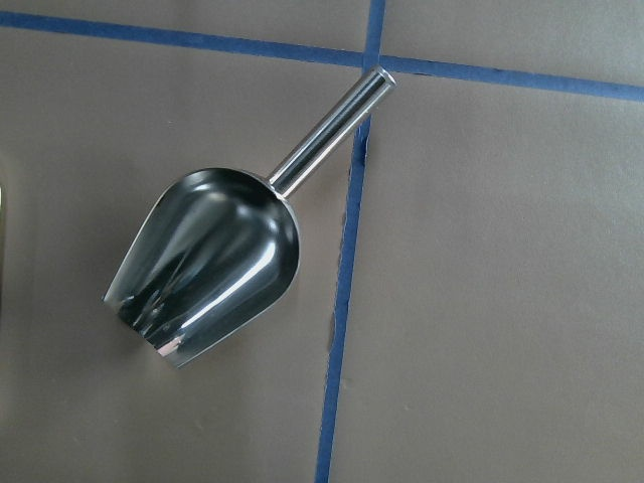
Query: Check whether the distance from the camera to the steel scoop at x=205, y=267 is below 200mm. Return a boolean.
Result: False
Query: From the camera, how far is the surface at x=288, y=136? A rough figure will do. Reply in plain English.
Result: I'd estimate 324mm.
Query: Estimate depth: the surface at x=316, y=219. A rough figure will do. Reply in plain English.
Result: It's roughly 330mm from the lens.
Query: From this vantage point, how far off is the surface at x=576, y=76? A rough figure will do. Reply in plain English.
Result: Maybe 324mm.
